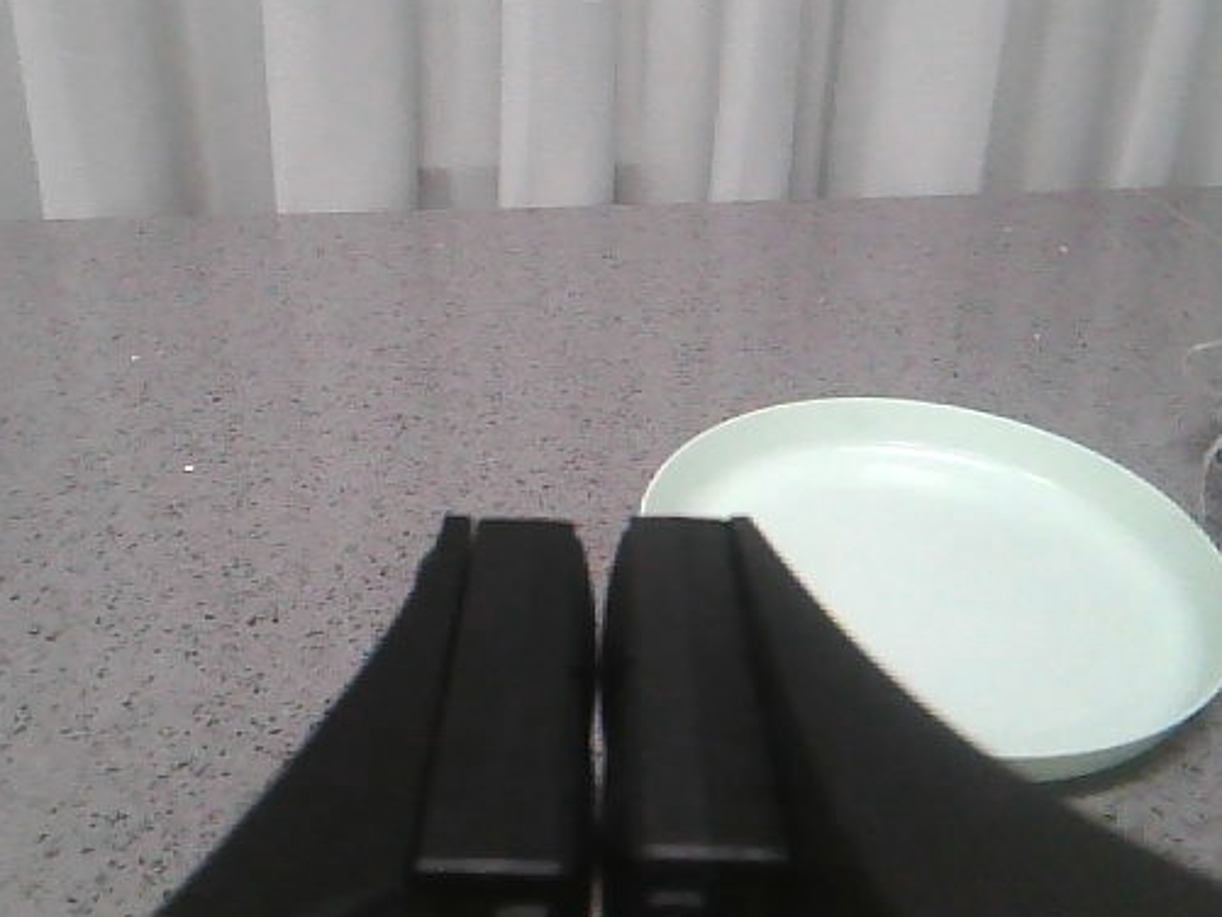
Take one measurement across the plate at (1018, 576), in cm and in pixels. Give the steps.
True span ≈ 18.1 cm
Edge pixels: (768, 408), (1197, 709)
Apparent span = √((1197 − 768)² + (709 − 408)²) = 524 px
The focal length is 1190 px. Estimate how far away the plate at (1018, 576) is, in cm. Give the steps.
Depth = focal length × true span / apparent span = 1190 × 18.1 / 524 = 41.1 cm
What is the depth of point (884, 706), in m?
0.080
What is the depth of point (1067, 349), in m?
0.556
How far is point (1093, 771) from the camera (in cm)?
32.3
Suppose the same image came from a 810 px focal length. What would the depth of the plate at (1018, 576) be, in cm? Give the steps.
Depth = focal length × true span / apparent span = 810 × 18.1 / 524 = 28.0 cm
